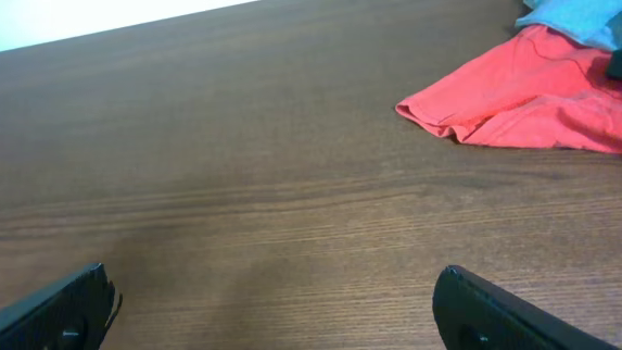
How much do the fingers need to go left or right to get in line with the fabric at (531, 96), in millimetres? Leave out the unit. Positive means right.
=> 225
How far forward along the gripper's pointing direction does the fabric at (531, 96) sit relative to the gripper's fingertips, in millimetres? Leave out the unit.
=> 227
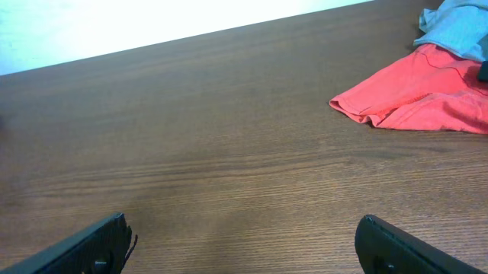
How much do the fingers need to go left or right to get in line with the fabric at (424, 94), in millimetres? Leave out the unit. Count right as positive.
=> 222
How far forward along the gripper's pointing direction does the fabric at (424, 94) sit relative to the gripper's fingertips, in millimetres? Leave out the unit.
=> 224
